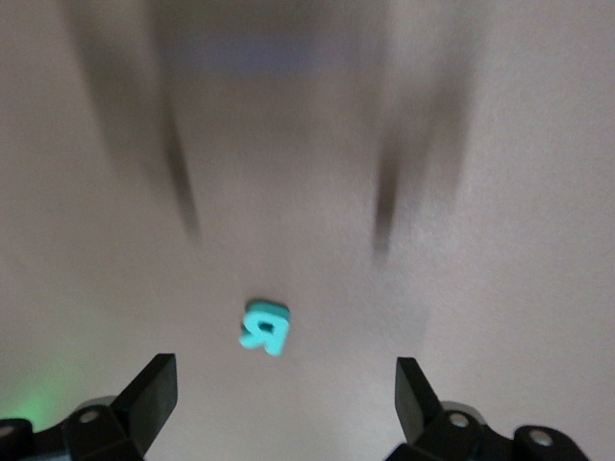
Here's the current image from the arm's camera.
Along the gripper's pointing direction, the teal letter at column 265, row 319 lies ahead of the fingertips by 5.0 centimetres.
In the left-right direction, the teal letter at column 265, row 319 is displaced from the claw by 1.5 centimetres left.
